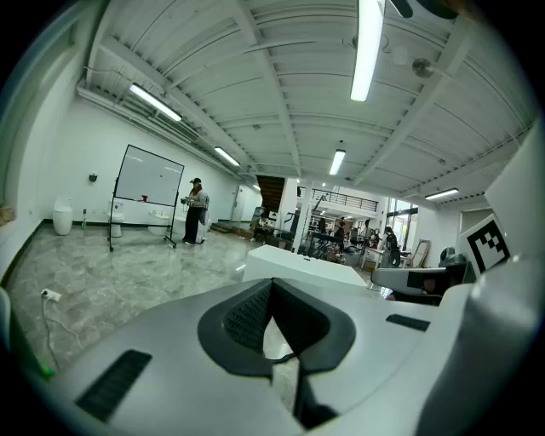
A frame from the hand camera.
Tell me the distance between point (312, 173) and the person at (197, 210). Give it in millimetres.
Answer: About 4090 mm.
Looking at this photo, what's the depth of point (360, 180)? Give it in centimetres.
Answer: Maybe 356.8 cm.
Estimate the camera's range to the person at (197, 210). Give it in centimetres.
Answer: 294.3 cm, roughly.
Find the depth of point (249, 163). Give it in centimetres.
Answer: Maybe 451.4 cm.
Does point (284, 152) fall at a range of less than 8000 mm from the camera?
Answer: Yes.
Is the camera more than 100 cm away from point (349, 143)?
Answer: Yes.
